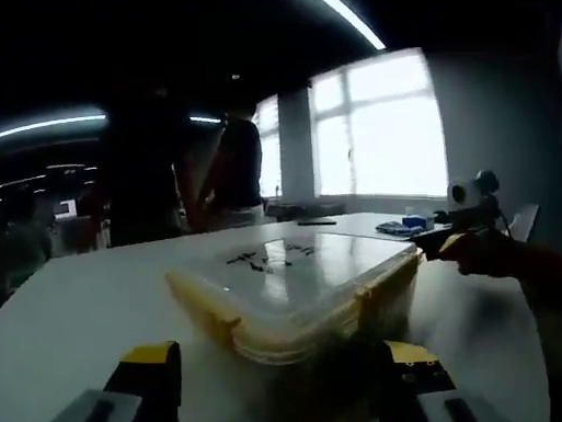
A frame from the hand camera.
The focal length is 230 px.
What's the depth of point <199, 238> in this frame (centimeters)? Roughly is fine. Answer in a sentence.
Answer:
From where the picture was taken, point <199, 238> is about 92 cm away.
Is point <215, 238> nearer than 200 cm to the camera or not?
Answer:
yep
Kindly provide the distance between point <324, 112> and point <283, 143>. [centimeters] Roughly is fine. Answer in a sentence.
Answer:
Point <324, 112> and point <283, 143> sit about 87 cm from each other.
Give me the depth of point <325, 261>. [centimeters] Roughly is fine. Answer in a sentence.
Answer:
From where the picture was taken, point <325, 261> is about 18 cm away.
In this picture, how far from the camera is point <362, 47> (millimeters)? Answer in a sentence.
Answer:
From where the picture was taken, point <362, 47> is about 2310 mm away.
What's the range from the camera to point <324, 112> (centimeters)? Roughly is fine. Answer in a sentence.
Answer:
The distance from the camera to point <324, 112> is 294 cm.
